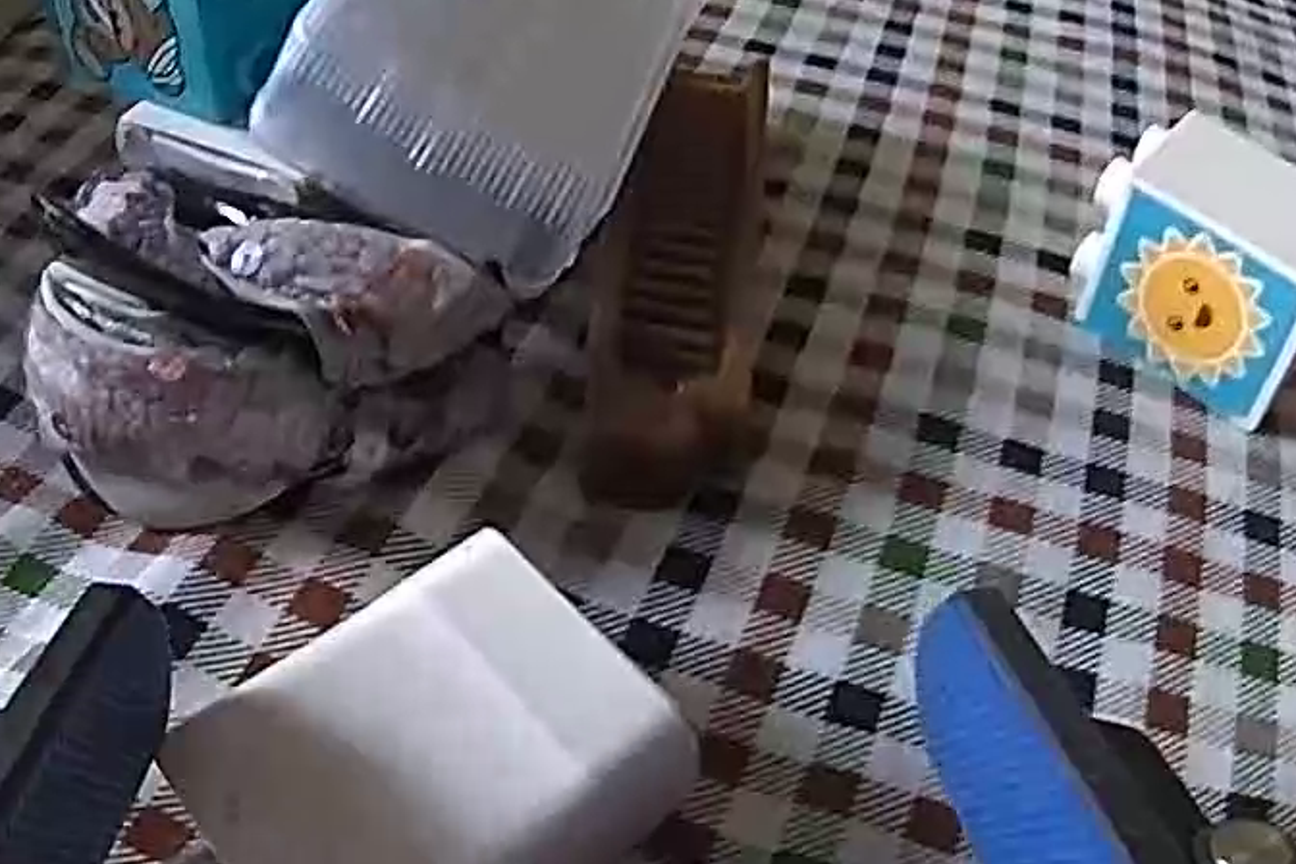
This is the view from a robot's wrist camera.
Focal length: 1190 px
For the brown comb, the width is 23 mm.
